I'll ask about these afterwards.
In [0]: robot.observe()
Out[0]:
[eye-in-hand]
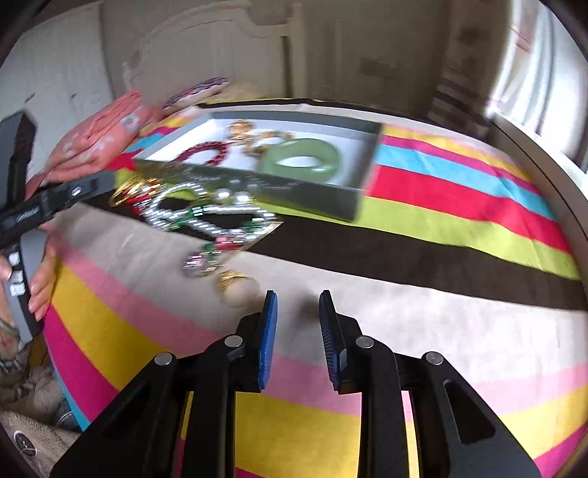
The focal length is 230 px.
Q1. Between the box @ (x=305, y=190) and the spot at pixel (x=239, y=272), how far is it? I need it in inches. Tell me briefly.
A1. Best guess: 3.0 inches.

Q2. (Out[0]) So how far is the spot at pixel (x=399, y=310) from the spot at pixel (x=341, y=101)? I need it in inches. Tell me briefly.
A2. About 43.7 inches.

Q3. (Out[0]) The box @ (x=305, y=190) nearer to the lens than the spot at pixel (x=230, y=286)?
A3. No.

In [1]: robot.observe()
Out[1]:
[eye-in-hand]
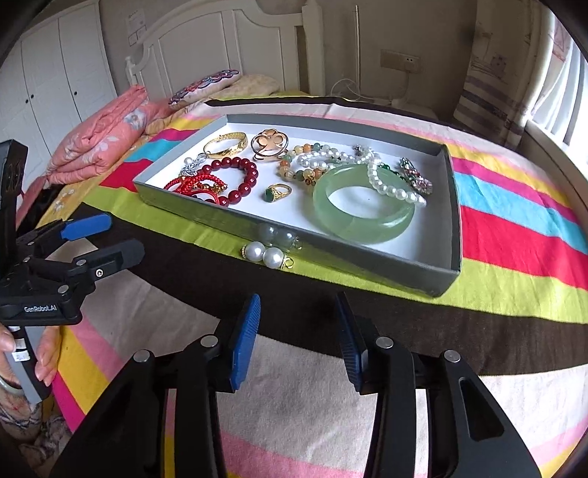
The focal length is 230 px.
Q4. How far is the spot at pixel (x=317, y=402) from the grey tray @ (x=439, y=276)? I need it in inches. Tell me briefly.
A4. About 3.6 inches.

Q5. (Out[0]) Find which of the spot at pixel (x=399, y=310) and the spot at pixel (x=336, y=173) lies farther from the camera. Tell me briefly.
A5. Looks like the spot at pixel (x=336, y=173).

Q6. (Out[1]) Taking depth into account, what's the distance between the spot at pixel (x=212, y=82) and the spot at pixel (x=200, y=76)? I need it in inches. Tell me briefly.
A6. Best guess: 17.3 inches.

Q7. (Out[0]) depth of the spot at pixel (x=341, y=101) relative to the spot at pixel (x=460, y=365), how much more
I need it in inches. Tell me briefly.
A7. 34.2 inches.

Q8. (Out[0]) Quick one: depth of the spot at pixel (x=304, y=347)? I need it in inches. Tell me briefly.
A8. Depth: 4.4 inches.

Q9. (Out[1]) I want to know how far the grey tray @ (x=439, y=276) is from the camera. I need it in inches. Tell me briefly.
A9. Close to 4.0 inches.

